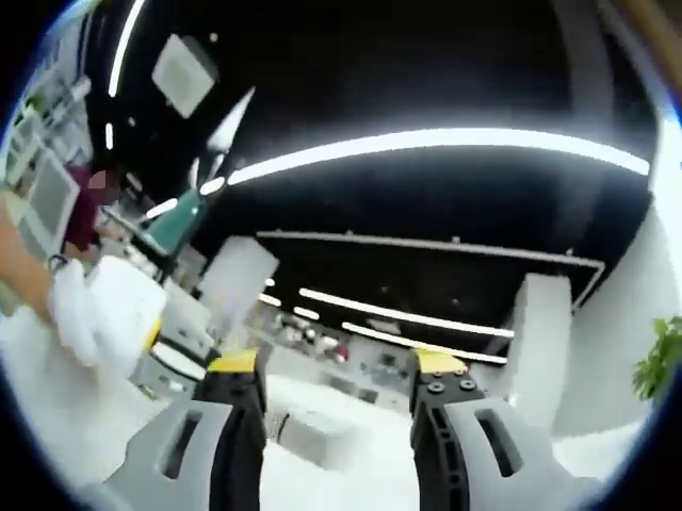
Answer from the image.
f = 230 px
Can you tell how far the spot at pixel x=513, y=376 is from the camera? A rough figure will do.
Approximately 1.7 meters
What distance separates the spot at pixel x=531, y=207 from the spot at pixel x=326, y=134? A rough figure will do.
Approximately 2.4 meters
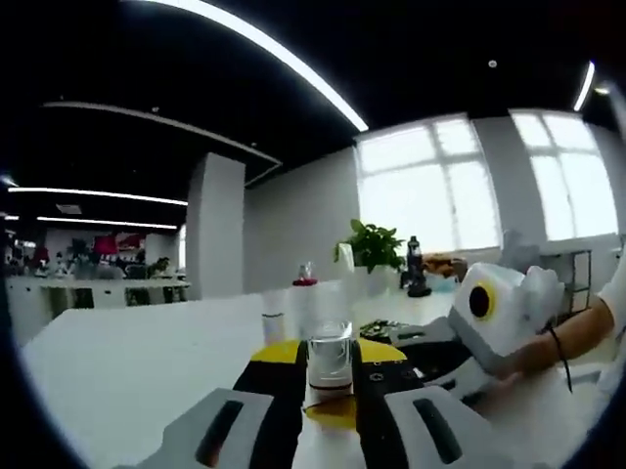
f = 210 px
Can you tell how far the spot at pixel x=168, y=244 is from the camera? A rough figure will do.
Approximately 4.1 meters
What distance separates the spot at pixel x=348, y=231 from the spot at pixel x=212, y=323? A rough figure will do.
Approximately 2.2 meters
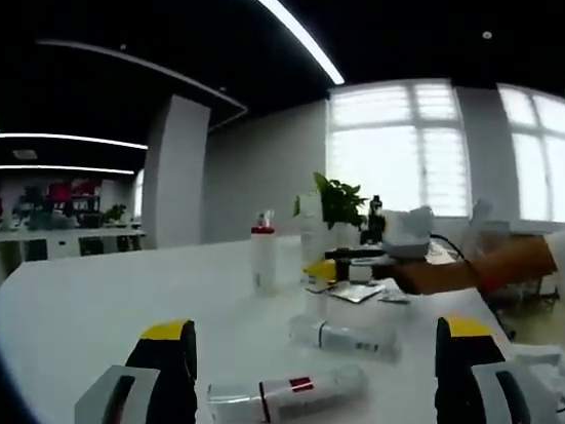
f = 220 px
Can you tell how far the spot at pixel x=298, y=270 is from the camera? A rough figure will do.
Approximately 0.6 meters
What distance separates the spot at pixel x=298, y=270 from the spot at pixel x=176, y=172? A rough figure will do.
Approximately 2.6 meters
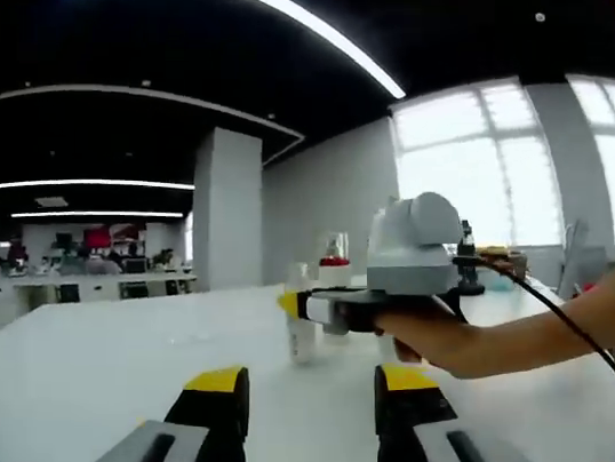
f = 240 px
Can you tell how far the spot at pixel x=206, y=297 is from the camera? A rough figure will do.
Approximately 0.8 meters
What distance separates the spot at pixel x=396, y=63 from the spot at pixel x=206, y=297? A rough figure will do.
Approximately 2.7 meters
